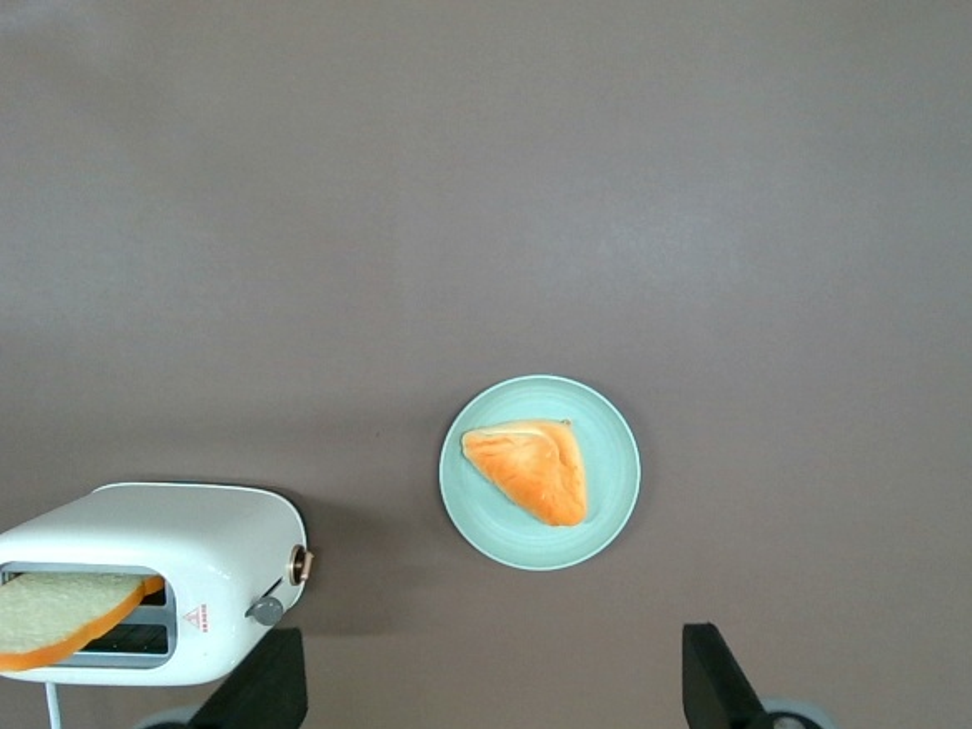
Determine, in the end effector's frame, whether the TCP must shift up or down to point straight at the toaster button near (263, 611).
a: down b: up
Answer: a
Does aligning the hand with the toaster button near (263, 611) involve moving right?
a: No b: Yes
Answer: a
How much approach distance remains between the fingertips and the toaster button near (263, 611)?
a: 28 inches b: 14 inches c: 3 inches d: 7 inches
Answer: b
